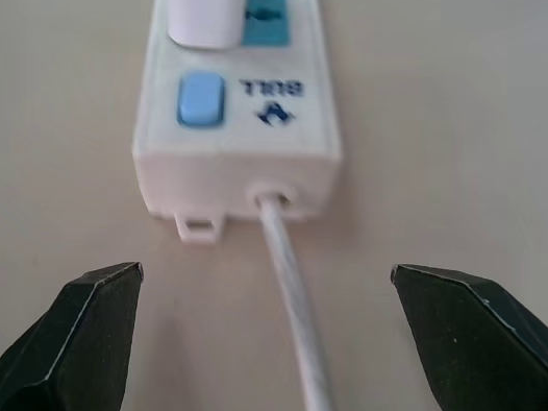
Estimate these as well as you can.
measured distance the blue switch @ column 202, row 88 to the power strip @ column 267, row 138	25 mm
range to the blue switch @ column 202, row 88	122 mm
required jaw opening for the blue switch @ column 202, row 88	13 mm
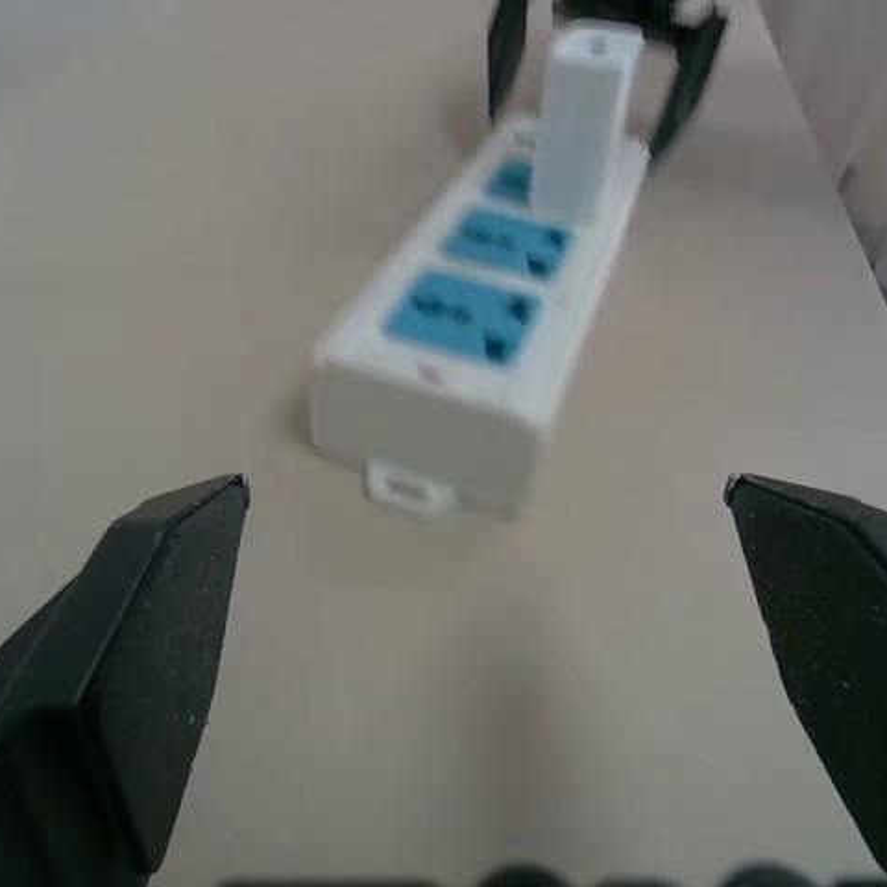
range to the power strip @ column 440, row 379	172 mm
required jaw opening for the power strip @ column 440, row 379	59 mm
